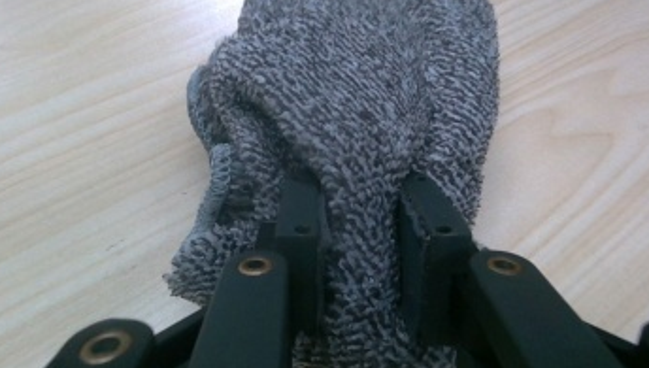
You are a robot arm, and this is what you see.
Depth comparison of the spot at [40, 74] and the spot at [619, 10]: the farther is the spot at [619, 10].
Judging by eye, the spot at [519, 199] is 5.9 in from the camera.
The nearer to the camera, of the spot at [365, 244] and the spot at [625, 150], is the spot at [365, 244].
The z-distance from the camera to the spot at [263, 308] is 2.4 in.
Measured from the camera, the spot at [634, 63] is 7.2 in away.
